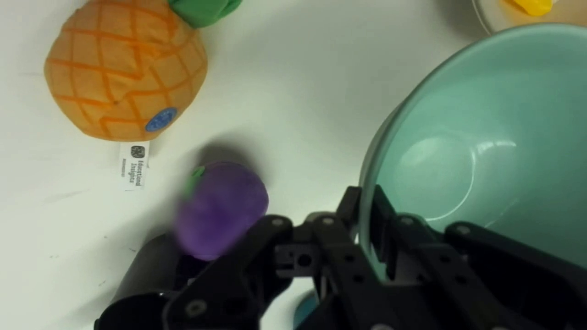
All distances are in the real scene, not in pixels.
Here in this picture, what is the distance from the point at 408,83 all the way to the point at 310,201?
141mm

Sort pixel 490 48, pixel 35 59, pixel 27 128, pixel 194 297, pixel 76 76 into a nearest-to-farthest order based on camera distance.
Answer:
pixel 194 297, pixel 490 48, pixel 76 76, pixel 35 59, pixel 27 128

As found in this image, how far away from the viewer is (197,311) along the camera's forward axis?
0.274ft

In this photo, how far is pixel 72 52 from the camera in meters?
0.183

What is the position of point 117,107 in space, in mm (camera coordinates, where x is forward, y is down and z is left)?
(187, -32, 99)

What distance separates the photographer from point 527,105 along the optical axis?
6.77 inches

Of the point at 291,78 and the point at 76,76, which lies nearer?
the point at 76,76

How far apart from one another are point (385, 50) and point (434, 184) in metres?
0.124

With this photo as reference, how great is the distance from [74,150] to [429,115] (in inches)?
10.71

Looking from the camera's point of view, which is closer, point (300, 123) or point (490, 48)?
point (490, 48)

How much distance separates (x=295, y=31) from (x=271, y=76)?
0.038m

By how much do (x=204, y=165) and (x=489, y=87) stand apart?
223 mm

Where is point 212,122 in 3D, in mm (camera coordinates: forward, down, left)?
(280, -36, 69)

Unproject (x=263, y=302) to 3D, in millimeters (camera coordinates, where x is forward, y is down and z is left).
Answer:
(100, 41, 9)

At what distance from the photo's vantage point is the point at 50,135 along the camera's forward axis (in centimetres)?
26.9

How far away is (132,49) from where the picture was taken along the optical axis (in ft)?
0.594

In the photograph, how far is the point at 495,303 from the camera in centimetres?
7.6

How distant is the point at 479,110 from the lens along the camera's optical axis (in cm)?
17.8

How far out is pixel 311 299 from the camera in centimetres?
12.5

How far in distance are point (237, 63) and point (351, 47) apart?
9.0 centimetres

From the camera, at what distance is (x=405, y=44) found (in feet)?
0.877

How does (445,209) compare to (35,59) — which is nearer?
(445,209)

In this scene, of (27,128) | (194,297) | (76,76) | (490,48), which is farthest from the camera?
(27,128)
